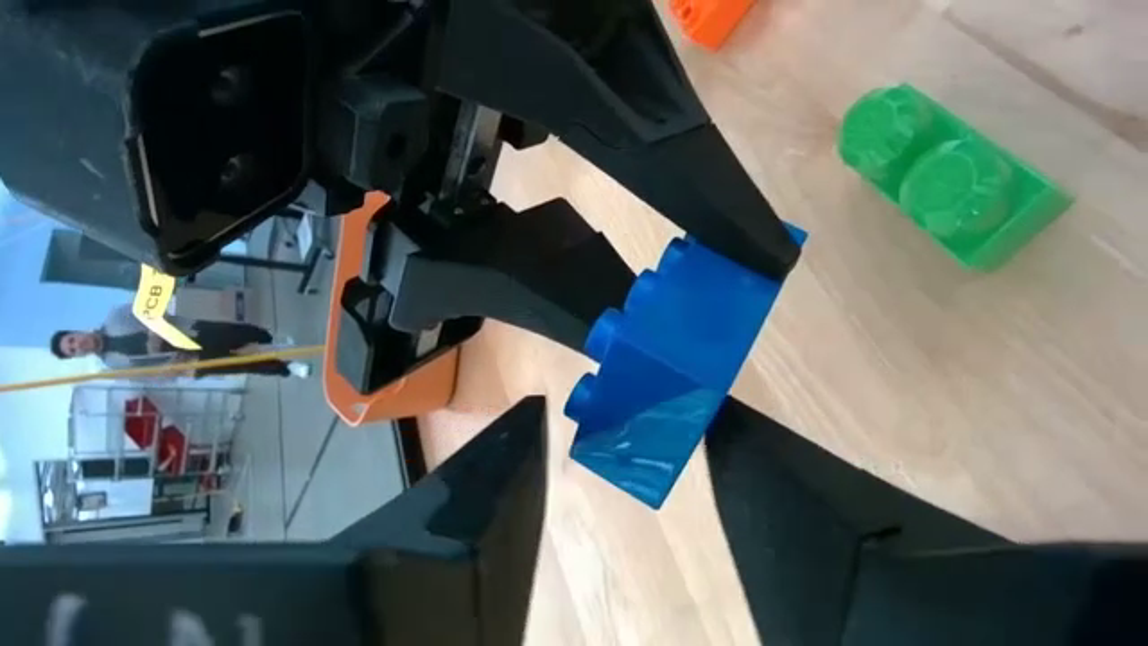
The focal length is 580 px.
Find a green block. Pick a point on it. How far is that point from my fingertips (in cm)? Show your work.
Where the fingertips would meet: at (633, 430), depth ≈ 11.0 cm
Green block: at (974, 196), depth ≈ 15.8 cm
Ahead = object depth - fingertip depth = 15.8 - 11.0 = 4.8 cm
Right of the fingertips ≈ 9.9 cm
Down from the fingertips ≈ -5.5 cm
Distance = √(ahead² + right² + down²) = √(4.8² + 9.9² + (-5.5)²) = 12.3 cm
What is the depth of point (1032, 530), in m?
0.169
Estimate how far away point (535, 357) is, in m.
0.407
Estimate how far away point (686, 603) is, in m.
0.274
